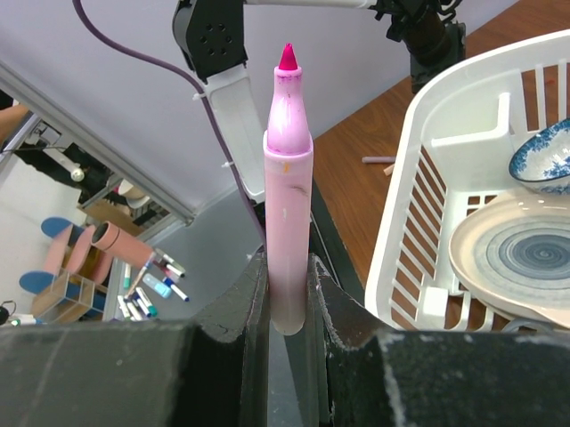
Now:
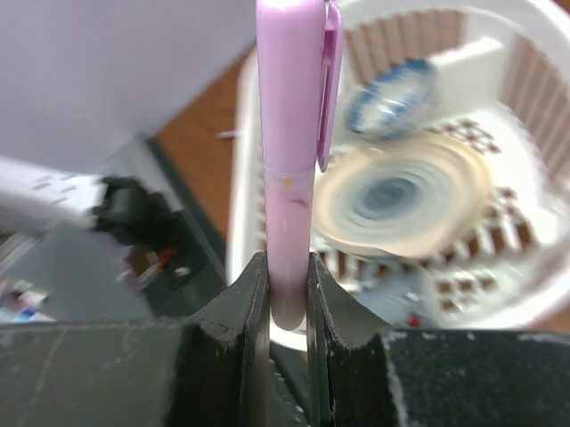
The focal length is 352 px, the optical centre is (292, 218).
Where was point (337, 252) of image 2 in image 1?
[472, 299]
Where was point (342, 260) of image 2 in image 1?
[480, 311]
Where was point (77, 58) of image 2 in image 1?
[252, 75]
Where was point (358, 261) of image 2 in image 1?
[497, 317]
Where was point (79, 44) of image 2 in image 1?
[256, 64]
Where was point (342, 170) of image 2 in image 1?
[492, 215]
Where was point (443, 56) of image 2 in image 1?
out of view
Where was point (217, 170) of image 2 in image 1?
[353, 191]
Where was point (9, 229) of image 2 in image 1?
[167, 210]
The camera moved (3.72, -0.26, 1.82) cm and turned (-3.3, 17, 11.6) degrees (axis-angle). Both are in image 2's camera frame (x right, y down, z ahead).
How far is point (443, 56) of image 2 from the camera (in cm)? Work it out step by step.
In image 1: out of view, so can't triangulate
Estimated depth ≈ 39.9 cm
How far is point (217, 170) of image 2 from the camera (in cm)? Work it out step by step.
In image 1: (353, 191)
Lens distortion: small
With the camera's turn undone = (353, 191) rotated by (3.3, -17, -11.6) degrees = (240, 170)
Parallax in x = 240 - 217 = 23 px
Pixels from centre = 240 - 292 = -52 px
Depth = (focal length * move right - pixels from centre * move ahead) / parallax = (352 * 3.72 - (-52) * 1.82) / 23 = (1309.44 - (-94.64)) / 23 = 1404.08 / 23 = 61.0 cm
